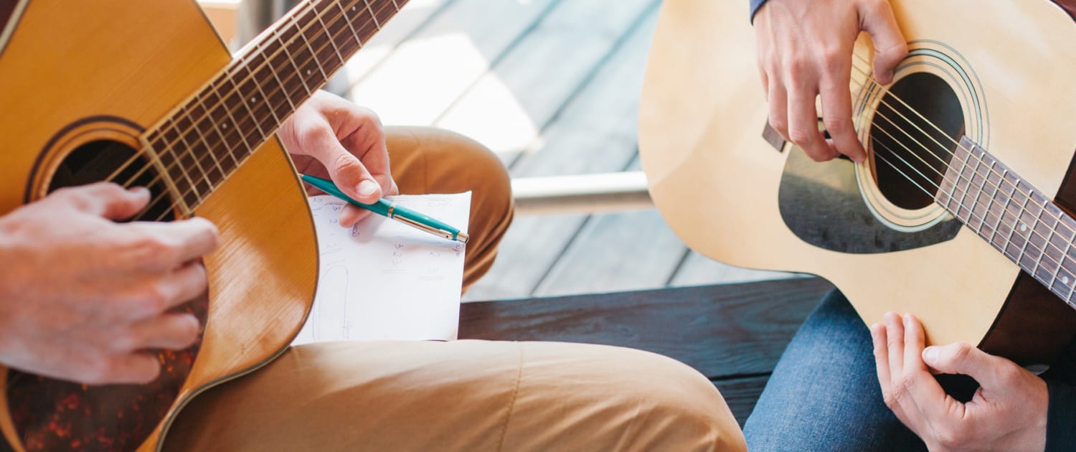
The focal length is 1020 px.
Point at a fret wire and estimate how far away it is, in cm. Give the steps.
Location: (191, 153)
Edge pixels: (180, 109), (206, 195)
Size in the image = sqrt((206 - 180)^2 + (195 - 109)^2) = 90 px
Real size ≈ 5.2 cm
Distance = focal length * real size / size in the image = 1020 * 5.2 / 90 = 58.9 cm
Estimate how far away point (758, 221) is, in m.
0.885
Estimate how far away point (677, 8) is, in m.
0.946
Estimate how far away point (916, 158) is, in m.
0.747
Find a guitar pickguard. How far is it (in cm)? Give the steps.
Location: (843, 210)
Edge pixels: (782, 184), (946, 240)
Size in the image = sqrt((946 - 782)^2 + (240 - 184)^2) = 173 px
Real size ≈ 13.9 cm
Distance = focal length * real size / size in the image = 1020 * 13.9 / 173 = 82.0 cm
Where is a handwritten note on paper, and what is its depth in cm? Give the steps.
Location: (387, 273)
Edge pixels: (292, 342), (466, 228)
Size in the image = sqrt((466 - 292)^2 + (342 - 228)^2) = 208 px
Real size ≈ 15.6 cm
Distance = focal length * real size / size in the image = 1020 * 15.6 / 208 = 76.5 cm
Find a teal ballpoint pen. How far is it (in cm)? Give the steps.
Location: (393, 211)
Edge pixels: (300, 174), (466, 239)
Size in the image = sqrt((466 - 300)^2 + (239 - 174)^2) = 178 px
Real size ≈ 13.6 cm
Distance = focal length * real size / size in the image = 1020 * 13.6 / 178 = 77.9 cm
